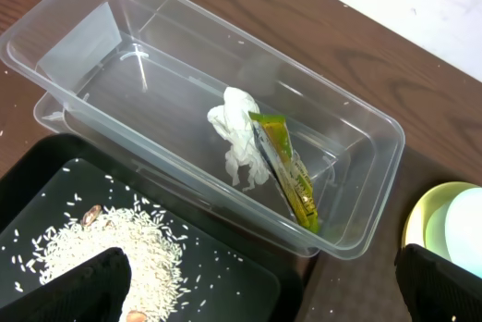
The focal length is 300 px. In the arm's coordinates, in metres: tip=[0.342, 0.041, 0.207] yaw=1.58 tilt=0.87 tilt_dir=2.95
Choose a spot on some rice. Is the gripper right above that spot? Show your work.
Rice: at (78, 242)
Going straight down, the gripper lands at: (207, 273)
Offset right in the image ≈ -0.120 m
Offset up in the image ≈ 0.024 m
Image right, in the arm's axes = (cos(yaw), sin(yaw)) = (cos(1.58), sin(1.58)) = (-0.009, 1.000)
Image up, in the arm's axes = (-sin(yaw), cos(yaw)) = (-1.000, -0.009)
Move = offset right · image right + offset up · image up = -0.120 · (-0.009, 1.000) + 0.024 · (-1.000, -0.009) = (-0.023, -0.120) m
Target = tip + move = (0.342, 0.041) + (-0.023, -0.120) = (0.319, -0.079) m
Distance to move = √((-0.023)² + (-0.120)²) = 0.122 m
Lined up (within 0.02 m)? 0.122 ≥ 0.02, so no
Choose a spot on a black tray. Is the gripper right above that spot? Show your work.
Black tray: at (15, 207)
Going straight down, the gripper lands at: (207, 273)
Offset right in the image ≈ -0.179 m
Offset up in the image ≈ 0.053 m
Image right, in the arm's axes = (cos(yaw), sin(yaw)) = (cos(1.58), sin(1.58)) = (-0.009, 1.000)
Image up, in the arm's axes = (-sin(yaw), cos(yaw)) = (-1.000, -0.009)
Move = offset right · image right + offset up · image up = -0.179 · (-0.009, 1.000) + 0.053 · (-1.000, -0.009) = (-0.051, -0.179) m
Target = tip + move = (0.342, 0.041) + (-0.051, -0.179) = (0.291, -0.138) m
Distance to move = √((-0.051)² + (-0.179)²) = 0.186 m
Lined up (within 0.02 m)? 0.186 ≥ 0.02, so no
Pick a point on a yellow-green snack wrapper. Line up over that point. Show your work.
Yellow-green snack wrapper: at (271, 133)
Going straight down, the gripper lands at: (207, 273)
Offset right in the image ≈ 0.052 m
Offset up in the image ≈ 0.134 m
Image right, in the arm's axes = (cos(yaw), sin(yaw)) = (cos(1.58), sin(1.58)) = (-0.009, 1.000)
Image up, in the arm's axes = (-sin(yaw), cos(yaw)) = (-1.000, -0.009)
Move = offset right · image right + offset up · image up = 0.052 · (-0.009, 1.000) + 0.134 · (-1.000, -0.009) = (-0.134, 0.051) m
Target = tip + move = (0.342, 0.041) + (-0.134, 0.051) = (0.208, 0.092) m
Distance to move = √((-0.134)² + 0.051²) = 0.143 m
Already lined up (within 0.02 m)? 0.143 ≥ 0.02, so no
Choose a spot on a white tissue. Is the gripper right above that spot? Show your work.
White tissue: at (228, 117)
Going straight down, the gripper lands at: (207, 273)
Offset right in the image ≈ 0.007 m
Offset up in the image ≈ 0.150 m
Image right, in the arm's axes = (cos(yaw), sin(yaw)) = (cos(1.58), sin(1.58)) = (-0.009, 1.000)
Image up, in the arm's axes = (-sin(yaw), cos(yaw)) = (-1.000, -0.009)
Move = offset right · image right + offset up · image up = 0.007 · (-0.009, 1.000) + 0.150 · (-1.000, -0.009) = (-0.150, 0.006) m
Target = tip + move = (0.342, 0.041) + (-0.150, 0.006) = (0.192, 0.047) m
Distance to move = √((-0.150)² + 0.006²) = 0.150 m
Lined up (within 0.02 m)? 0.150 ≥ 0.02, so no
